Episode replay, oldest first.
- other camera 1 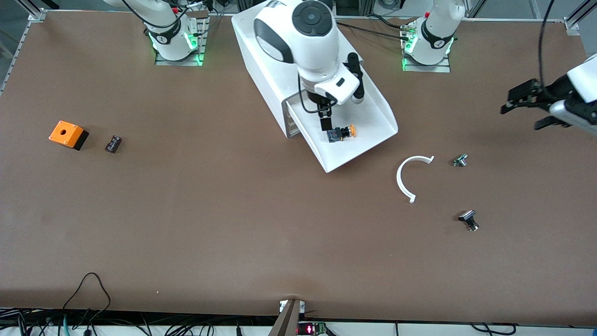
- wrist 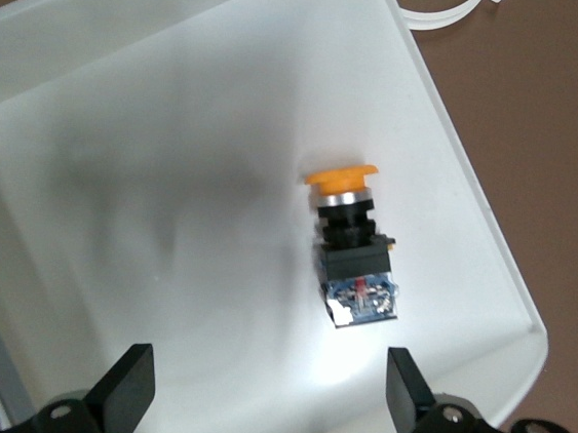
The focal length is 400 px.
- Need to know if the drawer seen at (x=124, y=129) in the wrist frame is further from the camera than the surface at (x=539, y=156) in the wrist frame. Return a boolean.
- false
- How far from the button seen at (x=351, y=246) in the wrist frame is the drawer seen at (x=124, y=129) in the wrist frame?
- About 0.142m.
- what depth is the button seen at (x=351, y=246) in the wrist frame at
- Maybe 0.204m.
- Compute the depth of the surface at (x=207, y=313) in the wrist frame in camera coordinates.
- It's about 0.227m away.
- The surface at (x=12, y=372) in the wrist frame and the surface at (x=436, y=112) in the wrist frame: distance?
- I'd say 0.278m.
